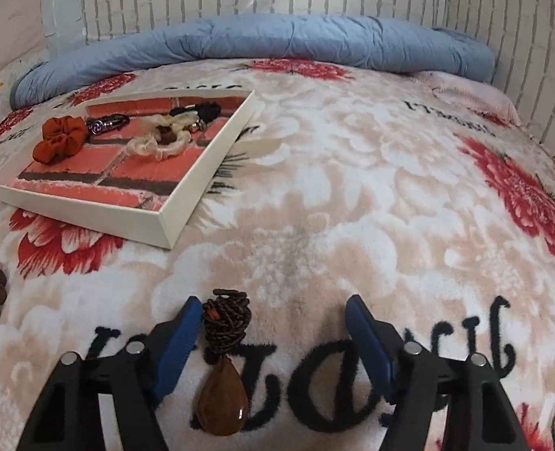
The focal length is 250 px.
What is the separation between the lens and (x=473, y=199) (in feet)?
0.677

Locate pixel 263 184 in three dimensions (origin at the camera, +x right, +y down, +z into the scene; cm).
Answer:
(-1.1, -3.4, 20.6)

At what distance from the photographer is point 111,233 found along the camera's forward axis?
0.510 feet

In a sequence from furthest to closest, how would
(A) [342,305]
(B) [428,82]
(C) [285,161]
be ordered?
(B) [428,82], (C) [285,161], (A) [342,305]

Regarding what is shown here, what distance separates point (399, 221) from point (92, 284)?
0.751 ft

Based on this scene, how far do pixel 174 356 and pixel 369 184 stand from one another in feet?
0.633

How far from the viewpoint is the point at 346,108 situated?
1.057ft

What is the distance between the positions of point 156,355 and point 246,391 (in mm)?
54

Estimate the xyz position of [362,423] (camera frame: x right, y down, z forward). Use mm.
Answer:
(41, 93, 84)

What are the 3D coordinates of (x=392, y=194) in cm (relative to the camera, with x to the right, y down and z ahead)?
(9.9, -2.8, 19.8)

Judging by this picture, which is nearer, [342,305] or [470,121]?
[342,305]

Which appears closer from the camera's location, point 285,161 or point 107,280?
point 107,280

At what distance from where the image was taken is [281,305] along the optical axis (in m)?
0.132

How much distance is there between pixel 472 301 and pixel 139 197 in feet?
0.888

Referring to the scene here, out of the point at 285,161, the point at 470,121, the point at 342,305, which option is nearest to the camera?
the point at 342,305

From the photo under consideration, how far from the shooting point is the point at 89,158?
0.232 meters

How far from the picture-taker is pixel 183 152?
0.237m

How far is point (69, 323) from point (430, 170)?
0.348 meters

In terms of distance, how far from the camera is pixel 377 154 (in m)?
0.241

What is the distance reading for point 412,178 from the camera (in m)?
0.218

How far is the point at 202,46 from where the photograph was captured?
583mm

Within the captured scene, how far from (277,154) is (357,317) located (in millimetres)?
179

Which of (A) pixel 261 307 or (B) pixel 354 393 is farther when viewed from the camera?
(A) pixel 261 307
